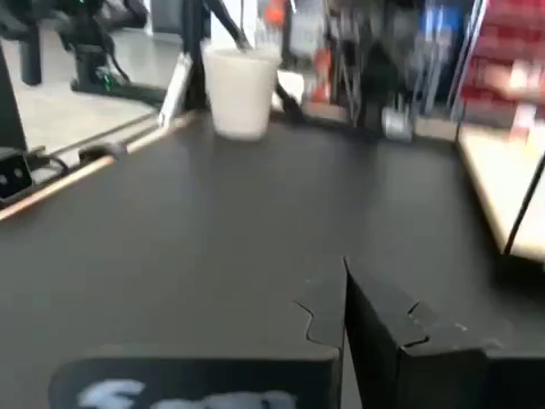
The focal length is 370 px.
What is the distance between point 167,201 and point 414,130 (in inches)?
20.27

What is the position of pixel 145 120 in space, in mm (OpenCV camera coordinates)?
(-232, -154, 701)

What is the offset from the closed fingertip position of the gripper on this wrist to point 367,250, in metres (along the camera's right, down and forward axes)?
(0.079, 0.029, 0.269)

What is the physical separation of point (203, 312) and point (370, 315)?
234mm

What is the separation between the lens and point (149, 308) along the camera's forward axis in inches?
11.37

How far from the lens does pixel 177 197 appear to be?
17.59 inches

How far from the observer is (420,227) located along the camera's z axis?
0.424m

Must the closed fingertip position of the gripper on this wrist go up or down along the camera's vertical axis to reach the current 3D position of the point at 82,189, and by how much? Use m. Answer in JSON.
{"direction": "up", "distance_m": 0.037}

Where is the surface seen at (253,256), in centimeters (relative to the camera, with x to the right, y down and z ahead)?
(-1.7, 5.0, 35.5)

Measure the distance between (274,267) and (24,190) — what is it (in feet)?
0.944

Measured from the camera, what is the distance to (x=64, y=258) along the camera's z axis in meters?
0.335

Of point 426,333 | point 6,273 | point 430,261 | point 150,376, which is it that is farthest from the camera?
point 430,261

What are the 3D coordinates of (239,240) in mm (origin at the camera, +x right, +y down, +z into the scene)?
(-33, 36, 376)

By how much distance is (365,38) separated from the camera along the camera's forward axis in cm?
51.5

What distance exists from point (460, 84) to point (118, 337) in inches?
175.05

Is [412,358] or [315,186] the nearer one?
[412,358]

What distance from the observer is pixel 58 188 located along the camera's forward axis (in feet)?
1.466

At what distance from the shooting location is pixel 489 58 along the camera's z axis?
365.9 cm

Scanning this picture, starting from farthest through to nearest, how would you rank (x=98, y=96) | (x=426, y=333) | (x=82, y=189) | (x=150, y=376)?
(x=98, y=96), (x=82, y=189), (x=426, y=333), (x=150, y=376)

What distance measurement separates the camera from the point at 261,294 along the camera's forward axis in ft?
1.014

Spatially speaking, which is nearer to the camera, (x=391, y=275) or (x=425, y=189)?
(x=391, y=275)

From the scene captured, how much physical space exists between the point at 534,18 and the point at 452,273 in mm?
4343

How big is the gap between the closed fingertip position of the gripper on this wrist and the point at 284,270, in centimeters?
23.5

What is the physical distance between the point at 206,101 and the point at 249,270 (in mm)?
516

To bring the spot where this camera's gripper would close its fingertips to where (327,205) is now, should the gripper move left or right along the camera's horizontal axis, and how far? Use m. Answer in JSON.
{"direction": "right", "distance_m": 0.049}

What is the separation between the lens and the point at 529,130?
55.7 centimetres

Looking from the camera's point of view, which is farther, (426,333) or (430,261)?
(430,261)
